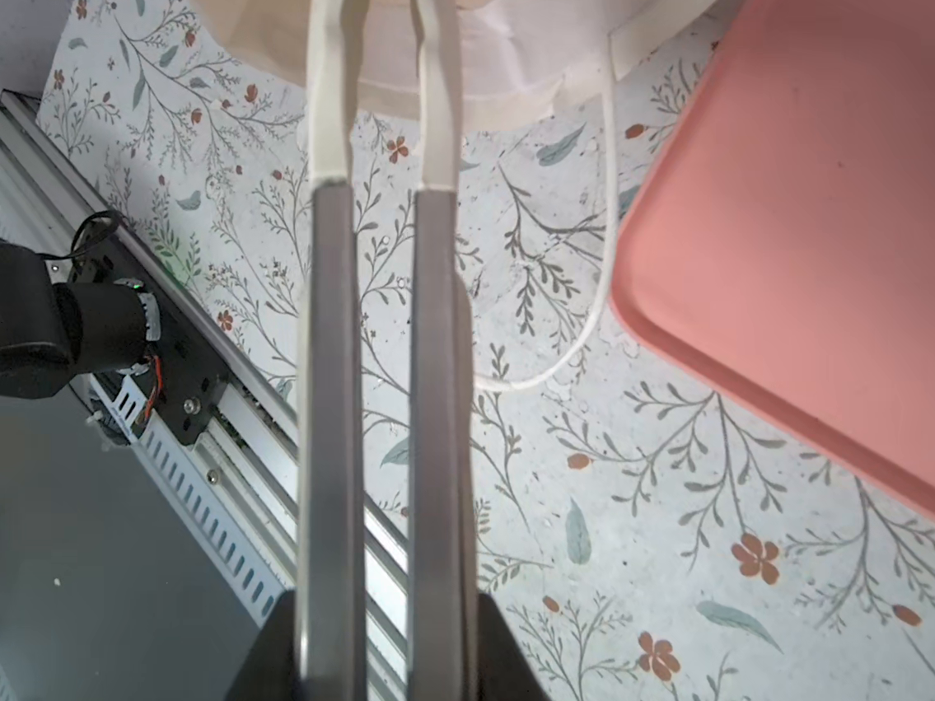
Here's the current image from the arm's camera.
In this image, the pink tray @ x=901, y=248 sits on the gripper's right.
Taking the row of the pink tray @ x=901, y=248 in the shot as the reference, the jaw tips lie below it.
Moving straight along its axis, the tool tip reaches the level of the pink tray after 130 mm.
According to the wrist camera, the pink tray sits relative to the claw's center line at 14 mm up.
